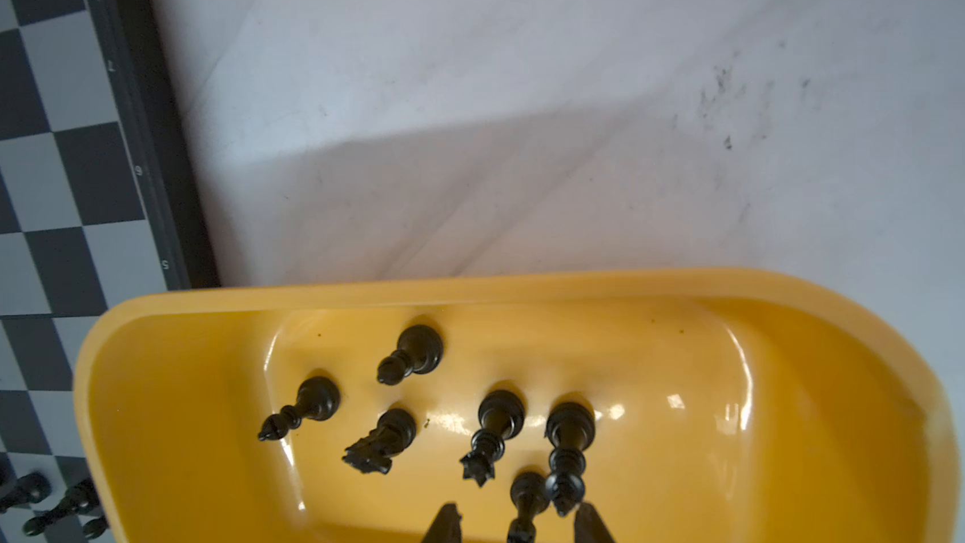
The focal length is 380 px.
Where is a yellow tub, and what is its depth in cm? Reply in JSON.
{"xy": [773, 454], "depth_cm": 14.0}
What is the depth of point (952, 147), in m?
0.12
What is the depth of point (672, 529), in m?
0.16
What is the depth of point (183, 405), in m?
0.15
